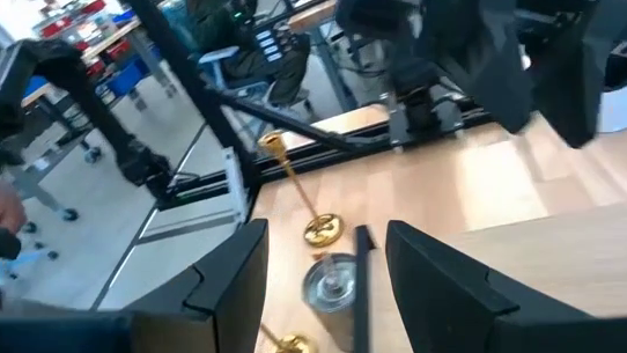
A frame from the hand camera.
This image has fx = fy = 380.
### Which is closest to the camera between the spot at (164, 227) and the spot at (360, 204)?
The spot at (360, 204).

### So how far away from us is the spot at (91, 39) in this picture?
4276 mm.

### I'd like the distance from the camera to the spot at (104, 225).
2850 mm.

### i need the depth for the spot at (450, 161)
613 mm.

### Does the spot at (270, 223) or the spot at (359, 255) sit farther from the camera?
The spot at (270, 223).

